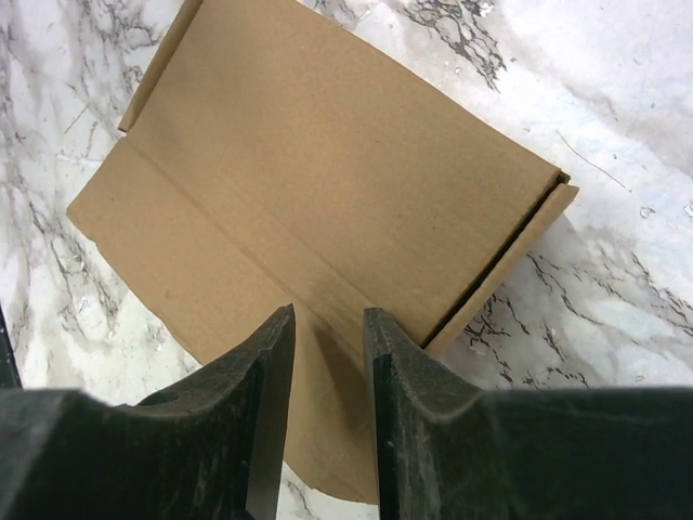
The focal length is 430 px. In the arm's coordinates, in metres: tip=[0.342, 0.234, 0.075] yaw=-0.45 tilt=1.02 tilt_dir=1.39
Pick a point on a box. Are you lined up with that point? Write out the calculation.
Box: at (287, 167)
Going straight down, the gripper lands at: (338, 313)
Error right in the image ≈ -0.021 m
Error up in the image ≈ 0.058 m
Image right, in the arm's axes = (cos(yaw), sin(yaw)) = (cos(-0.45), sin(-0.45)) = (0.900, -0.435)
Image up, in the arm's axes = (-sin(yaw), cos(yaw)) = (0.435, 0.900)
Move = error right × image right + error up × image up = -0.021 × (0.900, -0.435) + 0.058 × (0.435, 0.900) = (0.006, 0.061) m
Target = tip + move = (0.342, 0.234) + (0.006, 0.061) = (0.348, 0.295) m
Length of the move = √(0.006² + 0.061²) = 0.061 m
Lined up (within 0.02 m)? 0.061 ≥ 0.02, so no
